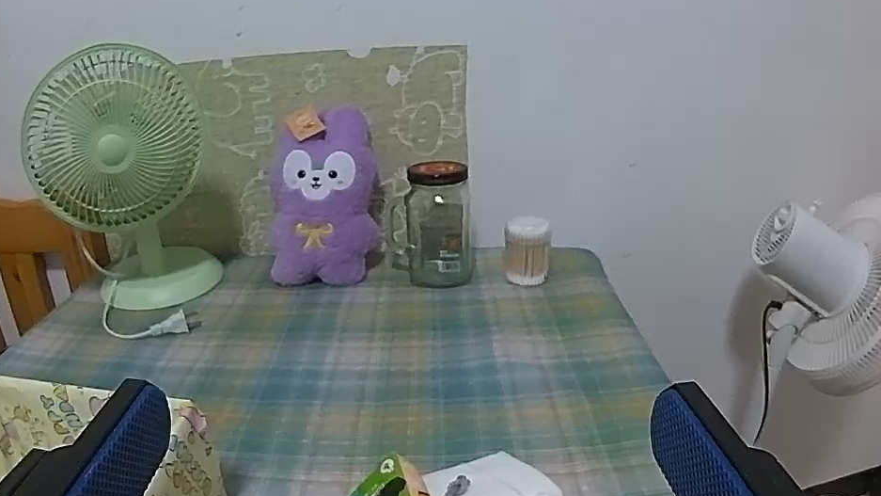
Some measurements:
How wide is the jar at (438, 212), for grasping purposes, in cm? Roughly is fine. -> Just about 7 cm.
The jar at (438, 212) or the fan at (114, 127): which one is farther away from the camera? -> The jar sits farther back.
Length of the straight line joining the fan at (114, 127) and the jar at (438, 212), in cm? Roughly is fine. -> Approximately 38 cm.
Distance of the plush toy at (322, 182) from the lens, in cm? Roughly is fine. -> Around 69 cm.
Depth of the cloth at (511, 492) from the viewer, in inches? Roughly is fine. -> 13 in or so.
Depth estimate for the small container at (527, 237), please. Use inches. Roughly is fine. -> Estimated at 26 in.
